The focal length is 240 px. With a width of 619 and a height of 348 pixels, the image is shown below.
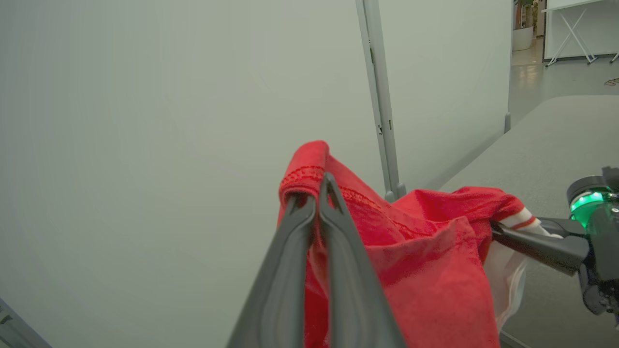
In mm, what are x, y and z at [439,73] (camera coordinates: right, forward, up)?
(498, 892, 353)

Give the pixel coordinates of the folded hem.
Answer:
(303, 179)

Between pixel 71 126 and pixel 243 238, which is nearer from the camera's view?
pixel 71 126

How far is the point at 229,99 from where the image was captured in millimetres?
511

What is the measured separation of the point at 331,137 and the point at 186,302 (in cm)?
56.5

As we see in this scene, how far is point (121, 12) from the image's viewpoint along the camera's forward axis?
0.372 m

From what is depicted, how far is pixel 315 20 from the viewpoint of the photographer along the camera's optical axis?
584mm

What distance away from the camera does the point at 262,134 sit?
57.5 cm

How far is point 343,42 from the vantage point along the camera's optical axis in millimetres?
647

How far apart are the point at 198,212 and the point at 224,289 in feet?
0.756

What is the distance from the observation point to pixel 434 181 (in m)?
1.034

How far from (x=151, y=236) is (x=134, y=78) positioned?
12.46 inches

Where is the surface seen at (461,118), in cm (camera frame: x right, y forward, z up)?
(67.8, 103.8, 21.0)

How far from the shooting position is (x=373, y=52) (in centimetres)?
72.4

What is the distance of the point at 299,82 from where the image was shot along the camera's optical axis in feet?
1.963

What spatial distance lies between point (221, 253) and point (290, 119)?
38.2 cm

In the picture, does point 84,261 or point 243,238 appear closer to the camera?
point 84,261

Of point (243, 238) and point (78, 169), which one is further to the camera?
point (243, 238)
